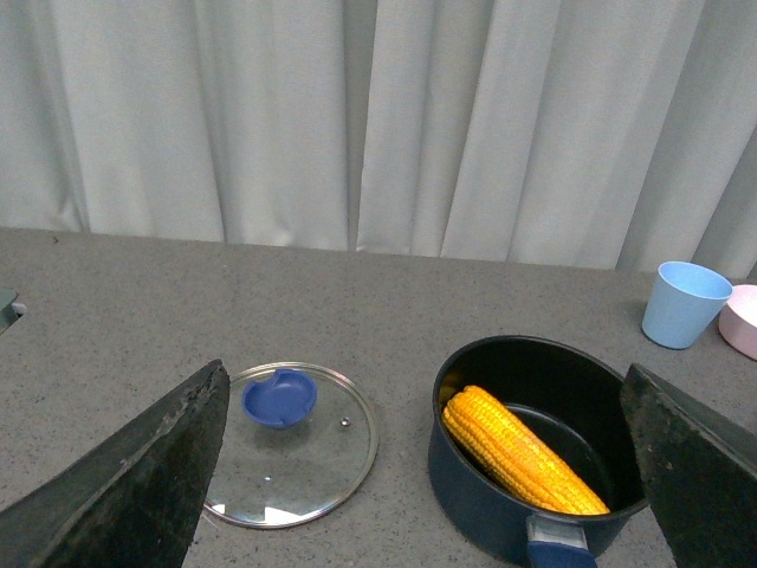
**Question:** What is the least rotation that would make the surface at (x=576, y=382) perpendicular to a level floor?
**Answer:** approximately 2 deg

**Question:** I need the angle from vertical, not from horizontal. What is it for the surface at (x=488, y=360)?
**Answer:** approximately 7 deg

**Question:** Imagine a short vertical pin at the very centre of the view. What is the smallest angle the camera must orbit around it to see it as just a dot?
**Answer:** approximately 57 deg

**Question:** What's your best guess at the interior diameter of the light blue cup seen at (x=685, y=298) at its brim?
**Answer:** approximately 2.7 inches

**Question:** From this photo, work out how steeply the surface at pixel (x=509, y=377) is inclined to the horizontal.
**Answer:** approximately 86 deg

